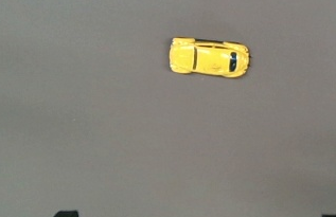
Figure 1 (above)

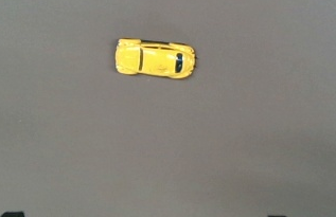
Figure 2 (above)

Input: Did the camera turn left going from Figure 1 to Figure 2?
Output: no
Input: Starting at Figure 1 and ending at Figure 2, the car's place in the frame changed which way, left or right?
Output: left
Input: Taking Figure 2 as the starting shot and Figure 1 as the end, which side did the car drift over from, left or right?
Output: left
